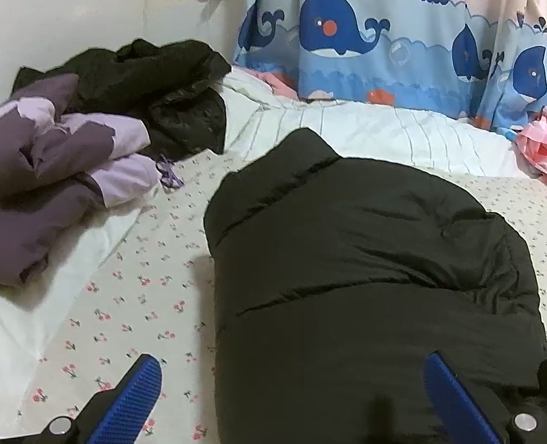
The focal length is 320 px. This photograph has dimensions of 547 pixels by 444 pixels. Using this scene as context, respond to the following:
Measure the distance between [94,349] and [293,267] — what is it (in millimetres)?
234

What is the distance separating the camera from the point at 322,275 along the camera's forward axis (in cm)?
19.6

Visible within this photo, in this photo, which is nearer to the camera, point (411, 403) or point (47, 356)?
point (411, 403)

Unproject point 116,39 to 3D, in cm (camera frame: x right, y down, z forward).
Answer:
(-57.5, -69.2, 95.4)

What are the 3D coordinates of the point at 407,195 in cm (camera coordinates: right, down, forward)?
(10.7, -2.3, 24.6)

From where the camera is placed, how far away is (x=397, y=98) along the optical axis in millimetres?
984

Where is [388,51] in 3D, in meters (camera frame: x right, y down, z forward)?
(0.363, -0.579, 0.921)

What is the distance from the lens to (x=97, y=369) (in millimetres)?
262

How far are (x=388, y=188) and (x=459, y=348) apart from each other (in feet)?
0.470

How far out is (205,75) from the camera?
2.328 ft

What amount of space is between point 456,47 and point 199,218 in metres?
1.030

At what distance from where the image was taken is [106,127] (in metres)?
0.416

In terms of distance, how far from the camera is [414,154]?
74.9 cm

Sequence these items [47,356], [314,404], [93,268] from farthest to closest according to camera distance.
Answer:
[93,268] > [47,356] > [314,404]

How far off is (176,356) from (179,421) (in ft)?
0.246

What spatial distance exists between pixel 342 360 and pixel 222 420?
0.081 meters

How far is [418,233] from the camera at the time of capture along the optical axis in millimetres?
224

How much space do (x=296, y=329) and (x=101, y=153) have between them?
350 mm

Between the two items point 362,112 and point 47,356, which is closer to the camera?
point 47,356

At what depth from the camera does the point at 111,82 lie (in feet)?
1.872

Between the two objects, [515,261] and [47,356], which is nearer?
[515,261]

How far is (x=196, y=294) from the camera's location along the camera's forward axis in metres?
0.369

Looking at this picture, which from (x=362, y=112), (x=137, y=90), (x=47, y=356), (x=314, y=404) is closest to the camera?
(x=314, y=404)
